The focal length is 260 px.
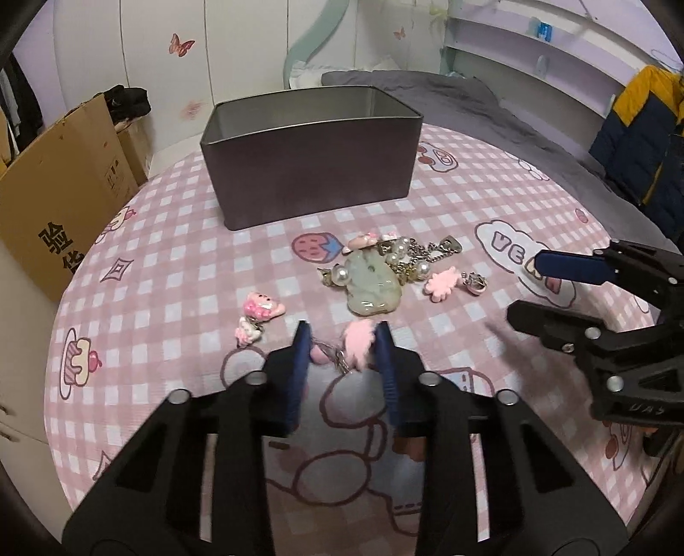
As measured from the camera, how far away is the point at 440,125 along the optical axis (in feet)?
2.670

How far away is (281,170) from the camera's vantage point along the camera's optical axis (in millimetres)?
150

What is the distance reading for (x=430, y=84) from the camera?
1.065 meters

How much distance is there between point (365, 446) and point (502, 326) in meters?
0.098

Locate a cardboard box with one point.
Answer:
(56, 200)

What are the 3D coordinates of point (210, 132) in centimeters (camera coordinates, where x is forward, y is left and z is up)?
(14.4, 8.8, 8.7)

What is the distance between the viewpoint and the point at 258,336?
12.2cm

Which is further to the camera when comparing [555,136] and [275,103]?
[555,136]

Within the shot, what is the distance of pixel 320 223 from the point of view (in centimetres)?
17.7

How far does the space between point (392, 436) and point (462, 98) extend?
1457 mm

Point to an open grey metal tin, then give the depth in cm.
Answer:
(308,170), 15.6 cm

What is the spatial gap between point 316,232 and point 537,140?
119.9cm

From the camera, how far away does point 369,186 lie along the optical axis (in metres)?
0.180

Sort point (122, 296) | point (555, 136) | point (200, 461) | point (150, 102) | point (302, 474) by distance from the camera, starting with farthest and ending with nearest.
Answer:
point (555, 136) > point (150, 102) > point (122, 296) > point (302, 474) > point (200, 461)

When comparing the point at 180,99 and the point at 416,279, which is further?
the point at 180,99

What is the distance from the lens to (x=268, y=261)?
0.155 metres

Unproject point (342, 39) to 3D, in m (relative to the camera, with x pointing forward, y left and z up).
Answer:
(1.029, 0.009, 1.190)

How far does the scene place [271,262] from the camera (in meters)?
0.154

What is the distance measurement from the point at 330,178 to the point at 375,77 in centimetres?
118.5

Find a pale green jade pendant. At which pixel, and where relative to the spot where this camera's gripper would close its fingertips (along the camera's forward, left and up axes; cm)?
(372, 282), offset (1.0, -1.5, 2.5)

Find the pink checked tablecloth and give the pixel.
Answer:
(170,299)

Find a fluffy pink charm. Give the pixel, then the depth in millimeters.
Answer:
(357,347), 120 millimeters
